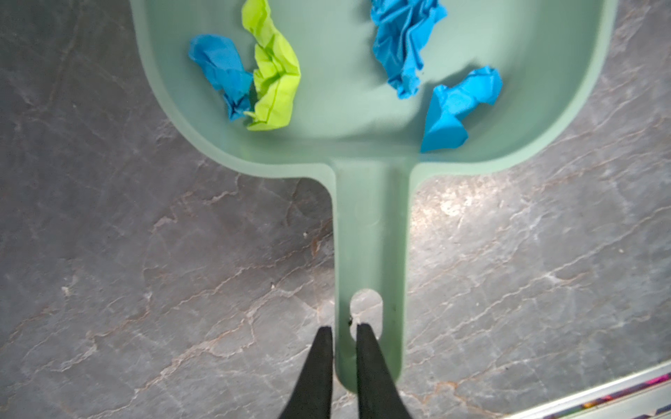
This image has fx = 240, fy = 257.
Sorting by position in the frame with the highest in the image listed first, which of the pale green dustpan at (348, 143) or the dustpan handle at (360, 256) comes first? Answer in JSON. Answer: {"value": "the pale green dustpan"}
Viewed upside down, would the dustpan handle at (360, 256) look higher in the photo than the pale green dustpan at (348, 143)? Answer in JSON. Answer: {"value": "yes"}
